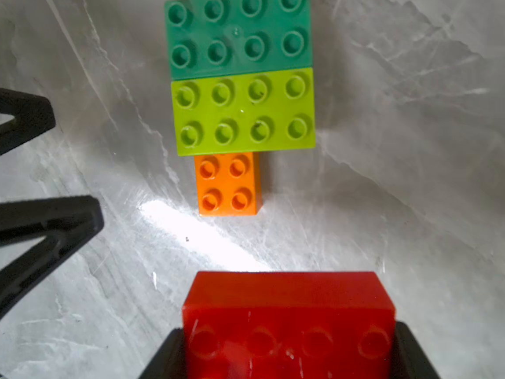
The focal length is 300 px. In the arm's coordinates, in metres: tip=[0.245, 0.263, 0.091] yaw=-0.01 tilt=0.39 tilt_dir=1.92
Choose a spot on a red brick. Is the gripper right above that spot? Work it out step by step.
Red brick: at (287, 336)
Where the gripper would land: (268, 346)
Error right in the picture ≈ 0.007 m
Error up in the picture ≈ 0.008 m
Picture right, in the arm's axes = (cos(yaw), sin(yaw)) = (cos(-0.01), sin(-0.01)) = (1.000, -0.010)
Picture up, in the arm's axes = (-sin(yaw), cos(yaw)) = (0.010, 1.000)
Move = error right * picture right + error up * picture up = 0.007 * (1.000, -0.010) + 0.008 * (0.010, 1.000) = (0.007, 0.008) m
Target = tip + move = (0.245, 0.263) + (0.007, 0.008) = (0.252, 0.271) m
Distance to move = sqrt(0.007^2 + 0.008^2) = 0.011 m
Lined up (within 0.02 m)? 0.011 < 0.02, so yes
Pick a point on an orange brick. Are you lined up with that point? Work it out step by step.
Orange brick: at (229, 184)
Where the gripper would land: (268, 346)
Error right in the picture ≈ -0.029 m
Error up in the picture ≈ 0.041 m
Picture right, in the arm's axes = (cos(yaw), sin(yaw)) = (cos(-0.01), sin(-0.01)) = (1.000, -0.010)
Picture up, in the arm's axes = (-sin(yaw), cos(yaw)) = (0.010, 1.000)
Move = error right * picture right + error up * picture up = -0.029 * (1.000, -0.010) + 0.041 * (0.010, 1.000) = (-0.029, 0.041) m
Target = tip + move = (0.245, 0.263) + (-0.029, 0.041) = (0.216, 0.304) m
Distance to move = sqrt((-0.029)^2 + 0.041^2) = 0.050 m
Lined up (within 0.02 m)? 0.050 >= 0.02, so no
